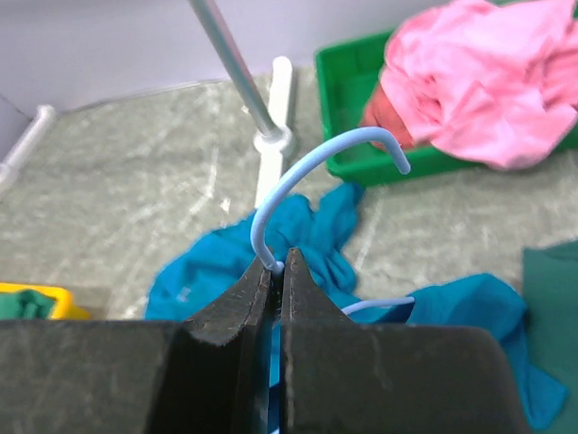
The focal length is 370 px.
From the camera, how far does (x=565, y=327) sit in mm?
306

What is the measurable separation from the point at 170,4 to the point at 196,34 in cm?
6.2

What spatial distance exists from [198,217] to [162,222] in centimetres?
6.0

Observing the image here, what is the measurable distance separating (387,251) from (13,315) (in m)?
0.45

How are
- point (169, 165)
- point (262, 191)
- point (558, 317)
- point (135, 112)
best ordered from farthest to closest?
point (135, 112)
point (169, 165)
point (262, 191)
point (558, 317)

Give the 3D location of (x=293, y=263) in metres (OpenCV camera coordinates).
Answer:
(0.002, 0.015, 0.123)

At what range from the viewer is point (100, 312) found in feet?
1.64

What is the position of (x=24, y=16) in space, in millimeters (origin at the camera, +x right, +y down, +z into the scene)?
(-470, -355, 652)

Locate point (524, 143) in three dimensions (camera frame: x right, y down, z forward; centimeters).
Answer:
(24.3, -7.5, 37.5)

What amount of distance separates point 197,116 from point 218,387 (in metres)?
0.66

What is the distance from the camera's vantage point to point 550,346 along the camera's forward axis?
12.11 inches

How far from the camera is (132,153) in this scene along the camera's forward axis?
663 millimetres

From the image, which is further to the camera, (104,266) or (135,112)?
(135,112)

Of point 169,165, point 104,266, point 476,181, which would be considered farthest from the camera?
point 169,165

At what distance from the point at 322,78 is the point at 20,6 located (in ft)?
1.81

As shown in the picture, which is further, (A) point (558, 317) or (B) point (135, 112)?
(B) point (135, 112)

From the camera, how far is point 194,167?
1.957 feet

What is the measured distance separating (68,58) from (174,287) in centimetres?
58.6

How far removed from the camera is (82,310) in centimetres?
48.8

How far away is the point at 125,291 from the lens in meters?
0.51

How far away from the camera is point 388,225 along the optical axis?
44.3 cm

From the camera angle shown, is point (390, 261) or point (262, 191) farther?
point (262, 191)

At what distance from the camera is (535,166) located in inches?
16.83
